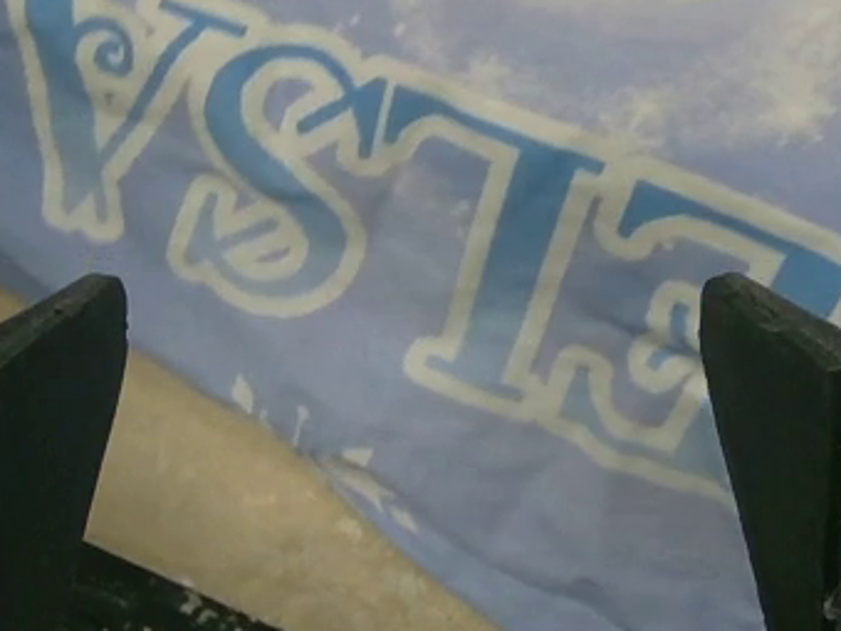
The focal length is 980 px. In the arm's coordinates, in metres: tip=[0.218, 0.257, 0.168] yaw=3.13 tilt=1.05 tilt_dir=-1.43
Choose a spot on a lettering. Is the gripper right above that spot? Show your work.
Lettering: pixel (528, 236)
Going straight down, the gripper lands at: (512, 308)
Error right in the image: about 0.006 m
Error up in the image: about 0.017 m
Image right, in the arm's axes = (cos(yaw), sin(yaw)) = (cos(3.13), sin(3.13)) = (-1.000, 0.012)
Image up, in the arm's axes = (-sin(yaw), cos(yaw)) = (-0.012, -1.000)
Move = error right * image right + error up * image up = 0.006 * (-1.000, 0.012) + 0.017 * (-0.012, -1.000) = (-0.006, -0.017) m
New position = tip + move = (0.218, 0.257) + (-0.006, -0.017) = (0.212, 0.240) m
Length of the move = sqrt((-0.006)^2 + (-0.017)^2) = 0.018 m
Lined up (within 0.02 m)? 0.018 < 0.02, so yes
